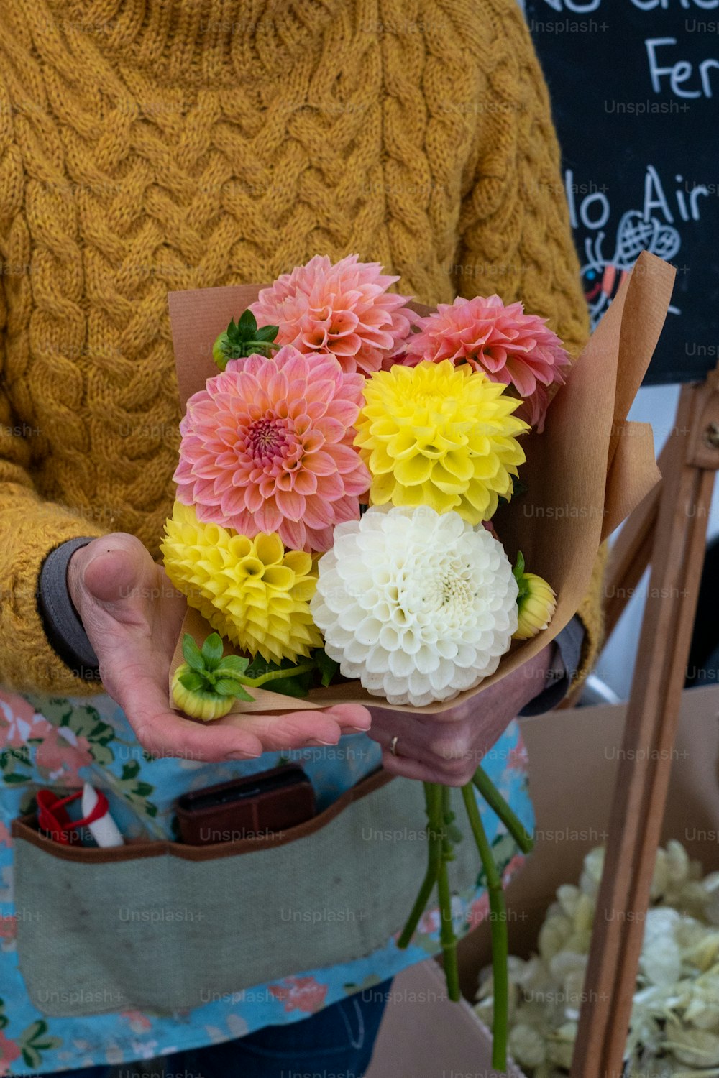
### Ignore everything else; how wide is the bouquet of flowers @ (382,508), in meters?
0.228 meters

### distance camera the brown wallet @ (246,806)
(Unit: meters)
0.893 meters

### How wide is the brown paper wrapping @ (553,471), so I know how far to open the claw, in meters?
0.232 meters

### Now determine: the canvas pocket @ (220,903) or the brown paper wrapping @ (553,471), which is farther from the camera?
the canvas pocket

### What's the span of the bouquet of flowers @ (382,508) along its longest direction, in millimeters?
384 millimeters

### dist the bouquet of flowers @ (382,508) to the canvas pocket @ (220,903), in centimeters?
36.8 centimeters

